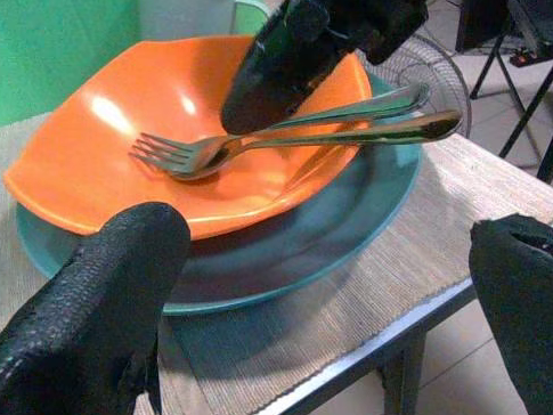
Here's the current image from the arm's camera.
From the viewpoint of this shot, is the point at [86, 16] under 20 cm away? No
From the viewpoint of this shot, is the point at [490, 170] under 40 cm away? Yes
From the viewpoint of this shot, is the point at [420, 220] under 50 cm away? Yes
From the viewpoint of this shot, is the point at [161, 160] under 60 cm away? Yes
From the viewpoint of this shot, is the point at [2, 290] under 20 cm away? No
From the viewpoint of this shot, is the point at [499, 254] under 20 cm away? Yes
